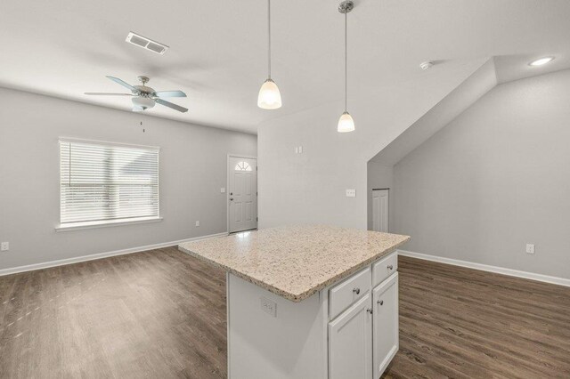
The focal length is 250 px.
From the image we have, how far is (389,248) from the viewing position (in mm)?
1601

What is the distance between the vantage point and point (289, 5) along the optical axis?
1904 millimetres

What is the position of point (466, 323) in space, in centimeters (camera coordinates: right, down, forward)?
(168, 124, 229)

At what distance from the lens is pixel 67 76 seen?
3158mm

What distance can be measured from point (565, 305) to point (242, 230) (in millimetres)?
5698

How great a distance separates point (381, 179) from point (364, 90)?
1476 mm

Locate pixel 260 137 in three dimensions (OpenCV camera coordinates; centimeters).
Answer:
(-53, -112, 533)

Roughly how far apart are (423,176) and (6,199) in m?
6.40

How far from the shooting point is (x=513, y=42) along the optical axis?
7.75 ft

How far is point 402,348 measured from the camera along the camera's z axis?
1958mm

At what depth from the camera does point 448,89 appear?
9.67 ft

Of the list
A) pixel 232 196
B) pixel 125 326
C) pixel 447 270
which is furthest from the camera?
pixel 232 196

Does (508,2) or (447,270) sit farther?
(447,270)

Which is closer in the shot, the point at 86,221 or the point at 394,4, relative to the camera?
the point at 394,4

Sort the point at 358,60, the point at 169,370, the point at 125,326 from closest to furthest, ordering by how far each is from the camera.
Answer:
the point at 169,370
the point at 125,326
the point at 358,60

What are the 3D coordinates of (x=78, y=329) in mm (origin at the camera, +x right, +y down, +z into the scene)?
(-1865, 1269, 2242)

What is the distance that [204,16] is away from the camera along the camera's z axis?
204 centimetres

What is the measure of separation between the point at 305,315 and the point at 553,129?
4.08 meters

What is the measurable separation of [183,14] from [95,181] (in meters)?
3.64

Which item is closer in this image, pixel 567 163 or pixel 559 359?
pixel 559 359

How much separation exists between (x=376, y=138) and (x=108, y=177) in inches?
182

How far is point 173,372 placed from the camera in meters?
1.74

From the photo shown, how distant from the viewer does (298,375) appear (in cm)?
118
